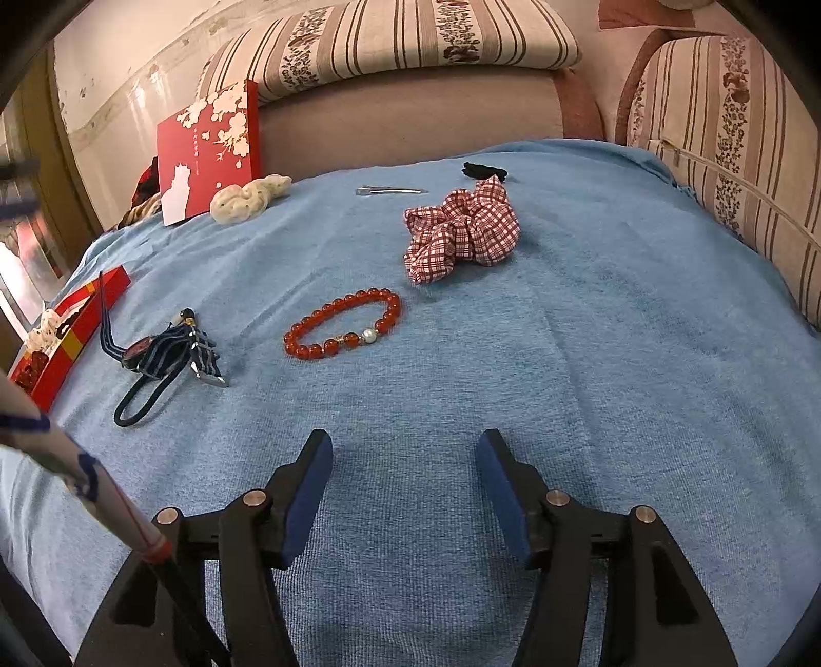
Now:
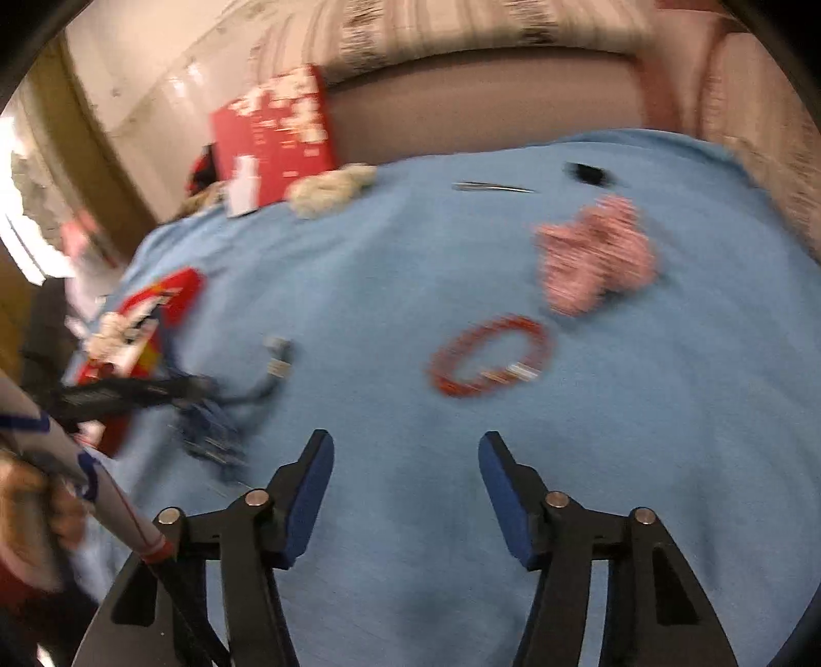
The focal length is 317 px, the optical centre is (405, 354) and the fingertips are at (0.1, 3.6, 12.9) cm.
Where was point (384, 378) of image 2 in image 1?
[250, 348]
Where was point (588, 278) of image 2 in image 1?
[444, 247]
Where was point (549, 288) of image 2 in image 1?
[410, 261]
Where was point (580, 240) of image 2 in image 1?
[444, 217]
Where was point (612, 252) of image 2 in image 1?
[474, 223]
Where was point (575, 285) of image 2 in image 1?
[432, 254]
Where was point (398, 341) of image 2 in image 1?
[269, 317]
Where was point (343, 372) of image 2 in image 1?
[219, 345]
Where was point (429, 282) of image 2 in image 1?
[308, 268]
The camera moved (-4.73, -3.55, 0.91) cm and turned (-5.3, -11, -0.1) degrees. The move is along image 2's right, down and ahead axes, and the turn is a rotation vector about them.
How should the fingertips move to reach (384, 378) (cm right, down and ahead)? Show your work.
In image 1: (250, 348)
Lens distortion: too large to triangulate
Depth by eye: about 18.4 cm
Right of the camera = (x - centre x) * depth / focal length = (384 - 405) * 18.4 / 317 = -1.2 cm
Down from the camera = (y - centre y) * depth / focal length = (378 - 354) * 18.4 / 317 = 1.4 cm
Offset = (right, down, depth) - fingertips = (-1.2, 1.4, 18.4) - (0.1, 3.6, 12.9) = (-1.3, -2.2, 5.5) cm
Would closing now pinch that exact spot? no
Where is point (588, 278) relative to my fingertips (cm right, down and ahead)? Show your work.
In image 1: (444, 247)
Lens distortion: too large to triangulate
Depth by eye: about 15.1 cm
Right of the camera: about 10.2 cm
Down from the camera: about -4.2 cm
Offset = (right, down, depth) - fingertips = (10.2, -4.2, 15.1) - (0.1, 3.6, 12.9) = (10.1, -7.8, 2.2) cm
Would closing now pinch that exact spot? no
